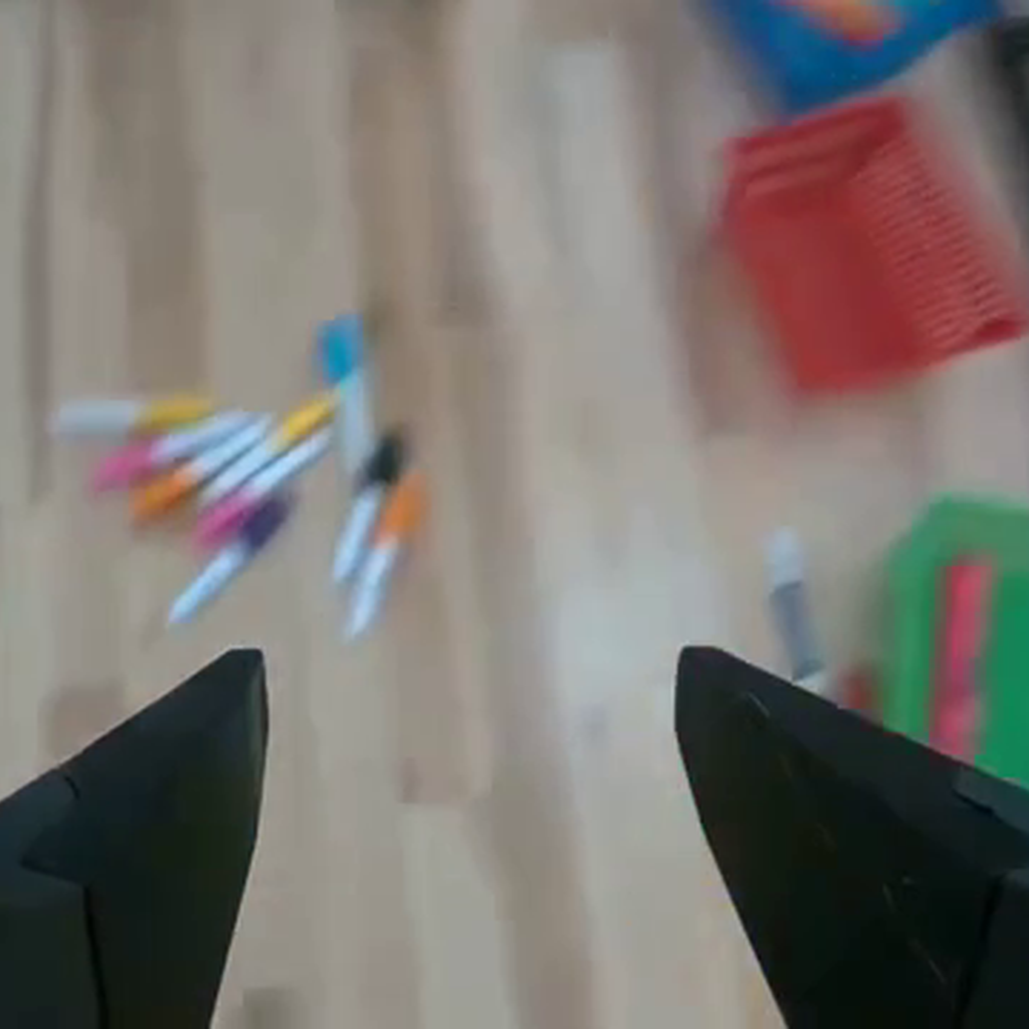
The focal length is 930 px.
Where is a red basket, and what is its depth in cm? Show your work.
Position in the image: (878, 284)
Edge pixels: (808, 118), (920, 368)
Span in the image = sqrt((920 - 808)^2 + (368 - 118)^2) = 274 px
Physical span ≈ 15.2 cm
Depth = focal length * physical span / span in the image = 930 * 15.2 / 274 = 51.6 cm
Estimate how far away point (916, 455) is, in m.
0.507
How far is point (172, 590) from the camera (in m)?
0.489
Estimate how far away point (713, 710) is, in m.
0.096
